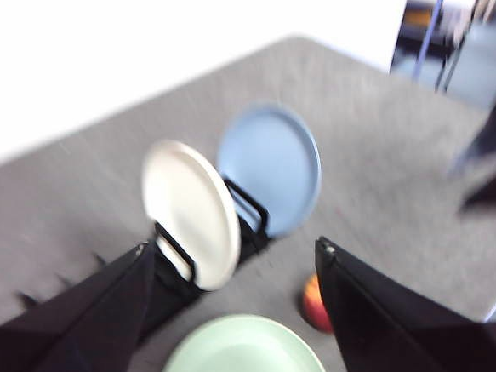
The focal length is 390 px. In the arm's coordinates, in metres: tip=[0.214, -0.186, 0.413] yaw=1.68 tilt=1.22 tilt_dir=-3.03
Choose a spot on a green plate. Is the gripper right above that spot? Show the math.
Green plate: at (237, 345)
Where the gripper would land: below the image
Gap right in the image ~ -0.006 m
Gap up in the image ~ 0.154 m
Image right, in the arm's axes = (cos(yaw), sin(yaw)) = (cos(1.68), sin(1.68)) = (-0.109, 0.994)
Image up, in the arm's axes = (-sin(yaw), cos(yaw)) = (-0.994, -0.109)
Move = gap right * image right + gap up * image up = -0.006 * (-0.109, 0.994) + 0.154 * (-0.994, -0.109) = (-0.152, -0.023) m
Target = tip + move = (0.214, -0.186) + (-0.152, -0.023) = (0.062, -0.209) m
Distance to move = sqrt((-0.152)**2 + (-0.023)**2) = 0.154 m
Lined up (within 0.02 m)? 0.154 >= 0.02, so no
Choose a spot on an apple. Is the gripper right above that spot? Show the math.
Apple: at (316, 315)
Where the gripper would land: below the image
Gap right in the image ~ 0.096 m
Gap up in the image ~ 0.177 m
Image right, in the arm's axes = (cos(yaw), sin(yaw)) = (cos(1.68), sin(1.68)) = (-0.109, 0.994)
Image up, in the arm's axes = (-sin(yaw), cos(yaw)) = (-0.994, -0.109)
Move = gap right * image right + gap up * image up = 0.096 * (-0.109, 0.994) + 0.177 * (-0.994, -0.109) = (-0.186, 0.076) m
Target = tip + move = (0.214, -0.186) + (-0.186, 0.076) = (0.028, -0.110) m
Distance to move = sqrt((-0.186)**2 + 0.076**2) = 0.201 m
Lined up (within 0.02 m)? 0.201 >= 0.02, so no
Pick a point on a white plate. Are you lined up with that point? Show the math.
White plate: at (188, 198)
Where the gripper would land: below the image
Gap right in the image ~ -0.073 m
Gap up in the image ~ 0.310 m
Image right, in the arm's axes = (cos(yaw), sin(yaw)) = (cos(1.68), sin(1.68)) = (-0.109, 0.994)
Image up, in the arm's axes = (-sin(yaw), cos(yaw)) = (-0.994, -0.109)
Move = gap right * image right + gap up * image up = -0.073 * (-0.109, 0.994) + 0.310 * (-0.994, -0.109) = (-0.300, -0.106) m
Target = tip + move = (0.214, -0.186) + (-0.300, -0.106) = (-0.086, -0.292) m
Distance to move = sqrt((-0.300)**2 + (-0.106)**2) = 0.318 m
Lined up (within 0.02 m)? 0.318 >= 0.02, so no
